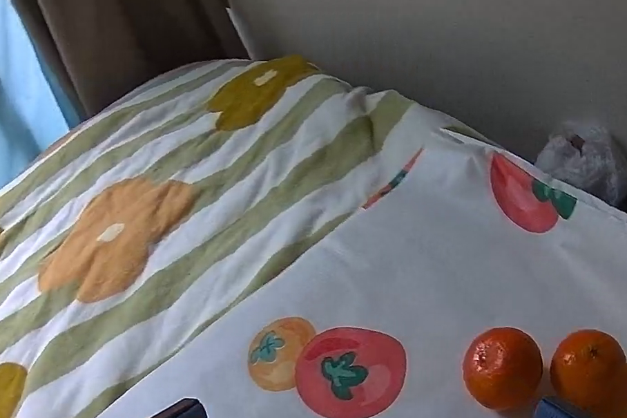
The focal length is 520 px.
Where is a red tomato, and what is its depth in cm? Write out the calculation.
Position in the image: (350, 372)
Endpoints: (296, 369), (404, 378)
Span in the image = sqrt((404 - 296)**2 + (378 - 369)**2) = 108 px
True span ~ 6.0 cm
Distance = focal length * true span / span in the image = 520 * 6.0 / 108 = 28.9 cm
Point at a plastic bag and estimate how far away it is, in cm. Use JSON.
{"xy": [584, 157], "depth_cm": 74.6}
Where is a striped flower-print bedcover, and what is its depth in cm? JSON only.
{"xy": [177, 201], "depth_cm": 75.3}
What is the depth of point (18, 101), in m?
1.142
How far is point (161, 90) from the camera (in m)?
1.060
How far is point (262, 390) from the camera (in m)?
0.276
